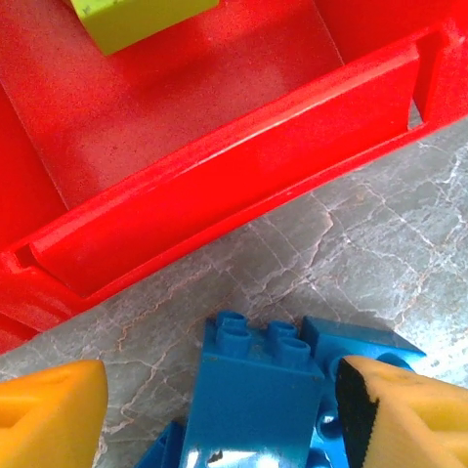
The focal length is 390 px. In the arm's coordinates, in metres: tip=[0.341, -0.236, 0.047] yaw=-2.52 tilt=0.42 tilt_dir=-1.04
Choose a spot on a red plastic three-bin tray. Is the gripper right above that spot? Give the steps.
Red plastic three-bin tray: at (227, 195)
Going straight down, the gripper lands at: (216, 377)
Offset right in the picture ≈ 0.003 m
Offset up in the picture ≈ 0.043 m
Picture right, in the arm's axes = (cos(yaw), sin(yaw)) = (cos(-2.52), sin(-2.52)) = (-0.813, -0.582)
Picture up, in the arm's axes = (-sin(yaw), cos(yaw)) = (0.582, -0.813)
Move = offset right × picture right + offset up × picture up = 0.003 × (-0.813, -0.582) + 0.043 × (0.582, -0.813) = (0.023, -0.037) m
Target = tip + move = (0.341, -0.236) + (0.023, -0.037) = (0.364, -0.273) m
Length of the move = √(0.023² + (-0.037)²) = 0.044 m
Lined up (within 0.02 m)? 0.044 ≥ 0.02, so no
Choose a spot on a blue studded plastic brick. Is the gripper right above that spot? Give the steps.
Blue studded plastic brick: at (251, 386)
Going straight down, the gripper lands at: (216, 377)
Offset right in the picture ≈ 0.008 m
Offset up in the picture ≈ -0.002 m
Picture right, in the arm's axes = (cos(yaw), sin(yaw)) = (cos(-2.52), sin(-2.52)) = (-0.813, -0.582)
Picture up, in the arm's axes = (-sin(yaw), cos(yaw)) = (0.582, -0.813)
Move = offset right × picture right + offset up × picture up = 0.008 × (-0.813, -0.582) + (-0.002) × (0.582, -0.813) = (-0.008, -0.003) m
Target = tip + move = (0.341, -0.236) + (-0.008, -0.003) = (0.333, -0.239) m
Length of the move = √((-0.008)² + (-0.003)²) = 0.009 m
Lined up (within 0.02 m)? 0.009 < 0.02, so yes
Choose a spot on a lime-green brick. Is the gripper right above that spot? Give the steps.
Lime-green brick: at (140, 15)
Going straight down, the gripper lands at: (216, 377)
Offset right in the picture ≈ -0.016 m
Offset up in the picture ≈ 0.083 m
Picture right, in the arm's axes = (cos(yaw), sin(yaw)) = (cos(-2.52), sin(-2.52)) = (-0.813, -0.582)
Picture up, in the arm's axes = (-sin(yaw), cos(yaw)) = (0.582, -0.813)
Move = offset right × picture right + offset up × picture up = -0.016 × (-0.813, -0.582) + 0.083 × (0.582, -0.813) = (0.061, -0.058) m
Target = tip + move = (0.341, -0.236) + (0.061, -0.058) = (0.402, -0.294) m
Length of the move = √(0.061² + (-0.058)²) = 0.084 m
Lined up (within 0.02 m)? 0.084 ≥ 0.02, so no
